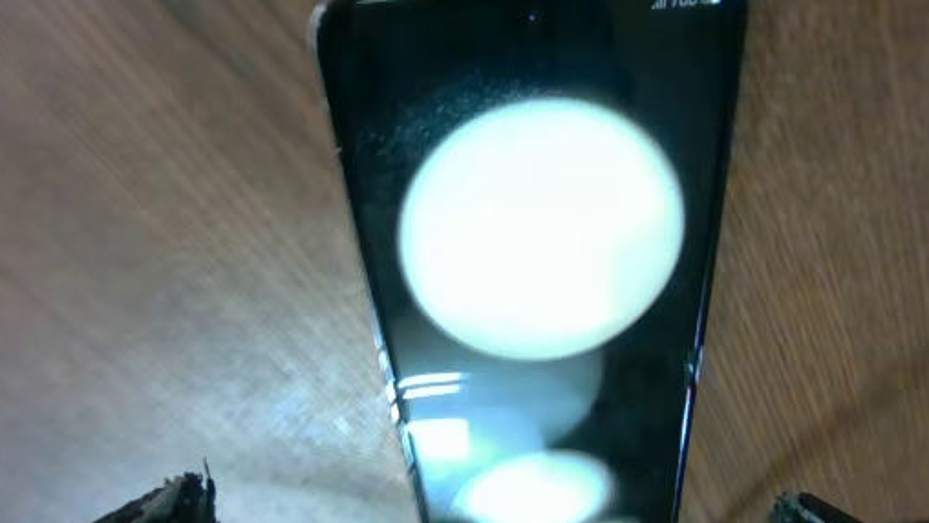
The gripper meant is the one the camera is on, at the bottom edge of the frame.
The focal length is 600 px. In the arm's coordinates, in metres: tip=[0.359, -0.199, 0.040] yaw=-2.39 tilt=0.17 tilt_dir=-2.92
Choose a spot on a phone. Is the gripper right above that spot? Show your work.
Phone: pixel (533, 96)
Where the gripper would land: (472, 360)
Gap right in the picture ≈ 0.012 m
Gap up in the picture ≈ 0.056 m
Picture right, in the arm's axes = (cos(yaw), sin(yaw)) = (cos(-2.39), sin(-2.39)) = (-0.731, -0.683)
Picture up, in the arm's axes = (-sin(yaw), cos(yaw)) = (0.683, -0.731)
Move = gap right * picture right + gap up * picture up = 0.012 * (-0.731, -0.683) + 0.056 * (0.683, -0.731) = (0.029, -0.049) m
New position = tip + move = (0.359, -0.199) + (0.029, -0.049) = (0.388, -0.248) m
Distance to move = sqrt(0.029^2 + (-0.049)^2) = 0.057 m
Lined up (within 0.02 m)? 0.057 >= 0.02, so no
